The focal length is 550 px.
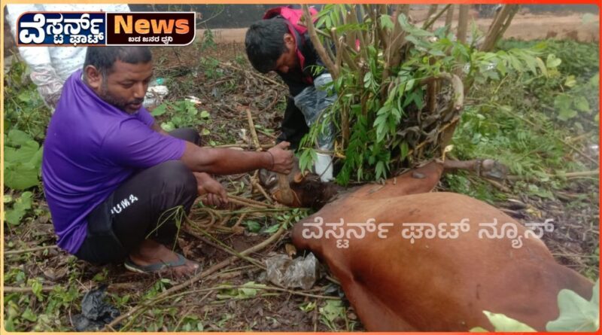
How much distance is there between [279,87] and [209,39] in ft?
1.99

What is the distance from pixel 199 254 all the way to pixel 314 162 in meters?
0.70

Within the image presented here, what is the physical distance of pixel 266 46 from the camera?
273 centimetres

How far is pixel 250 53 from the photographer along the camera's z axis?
2799 millimetres

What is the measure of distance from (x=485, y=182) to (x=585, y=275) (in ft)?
2.55

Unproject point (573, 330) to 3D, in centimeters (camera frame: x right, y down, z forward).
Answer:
(71, 43, 145)

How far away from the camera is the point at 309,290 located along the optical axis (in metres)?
2.31

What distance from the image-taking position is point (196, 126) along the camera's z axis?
3.53 meters

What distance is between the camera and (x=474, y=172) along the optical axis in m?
2.69

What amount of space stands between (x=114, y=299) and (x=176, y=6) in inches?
52.0

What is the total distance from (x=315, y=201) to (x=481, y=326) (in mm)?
1246

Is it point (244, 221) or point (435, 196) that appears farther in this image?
point (244, 221)

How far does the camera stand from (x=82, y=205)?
2318mm

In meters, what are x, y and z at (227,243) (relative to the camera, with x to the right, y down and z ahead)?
(-0.35, 0.37, 2.67)

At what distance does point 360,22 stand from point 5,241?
203 centimetres

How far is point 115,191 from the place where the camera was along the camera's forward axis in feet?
7.59

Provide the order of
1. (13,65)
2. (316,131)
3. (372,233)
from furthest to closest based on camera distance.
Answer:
1. (13,65)
2. (316,131)
3. (372,233)

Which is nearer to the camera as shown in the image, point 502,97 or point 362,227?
point 362,227

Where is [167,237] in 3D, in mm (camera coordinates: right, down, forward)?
(-630, 330, 2607)

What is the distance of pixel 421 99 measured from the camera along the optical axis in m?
2.33

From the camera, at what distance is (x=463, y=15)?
2.20 m

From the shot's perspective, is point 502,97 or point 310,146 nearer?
point 310,146

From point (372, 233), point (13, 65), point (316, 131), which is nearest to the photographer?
point (372, 233)
